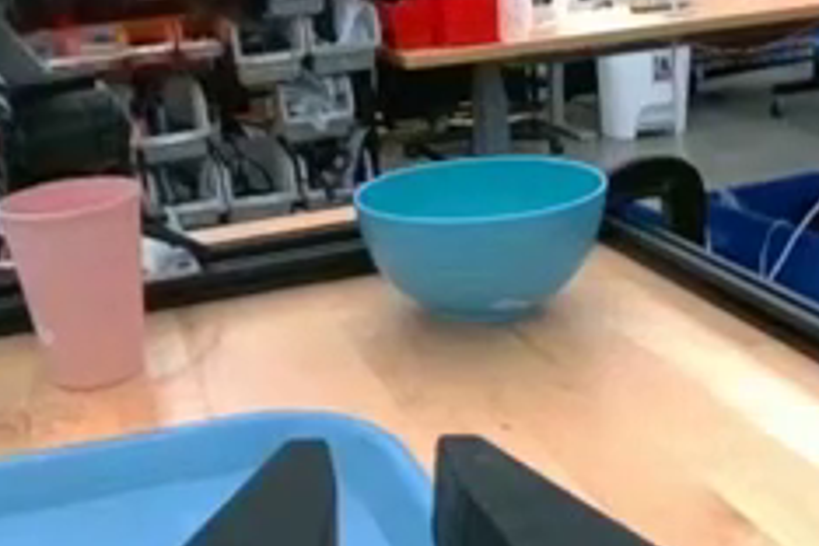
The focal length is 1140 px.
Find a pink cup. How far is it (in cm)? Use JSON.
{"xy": [103, 351], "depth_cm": 66.5}
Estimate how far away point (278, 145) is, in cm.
247.0
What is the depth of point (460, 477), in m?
0.096
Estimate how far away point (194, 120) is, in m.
2.475
